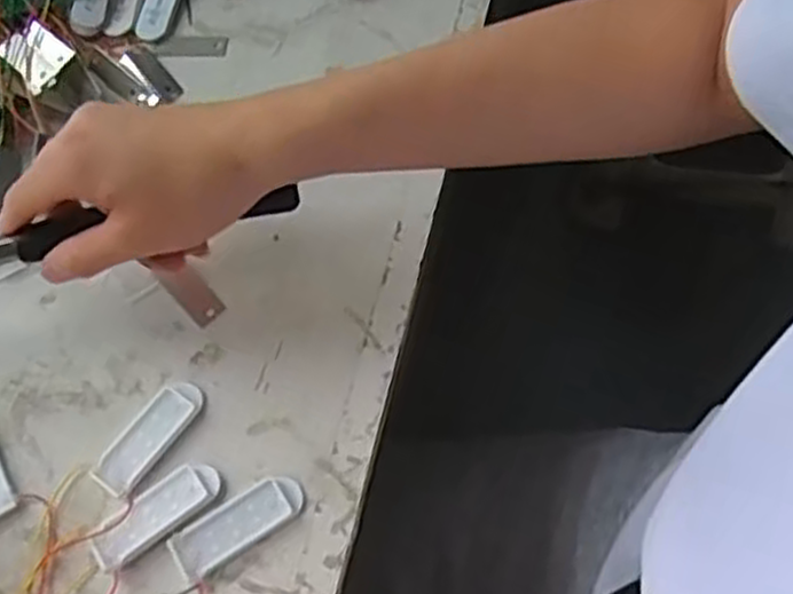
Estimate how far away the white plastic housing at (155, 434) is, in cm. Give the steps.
Opposite edges: (194, 385), (103, 488)
True size ≈ 6.3 cm
Apparent size = √((194 − 103)² + (488 − 385)²) = 137 px
Focal length ≈ 880 px
Depth = focal length × true size ÷ apparent size = 880 × 6.3 ÷ 137 = 40.5 cm
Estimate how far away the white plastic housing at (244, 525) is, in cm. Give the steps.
Opposite edges: (177, 566), (300, 486)
True size ≈ 6.3 cm
Apparent size = √((300 − 177)² + (566 − 486)²) = 147 px
Depth = focal length × true size ÷ apparent size = 880 × 6.3 ÷ 147 = 37.7 cm
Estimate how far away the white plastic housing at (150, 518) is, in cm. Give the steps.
Opposite edges: (95, 558), (217, 471)
True size ≈ 6.4 cm
Apparent size = √((217 − 95)² + (558 − 471)²) = 150 px
Depth = focal length × true size ÷ apparent size = 880 × 6.4 ÷ 150 = 37.5 cm
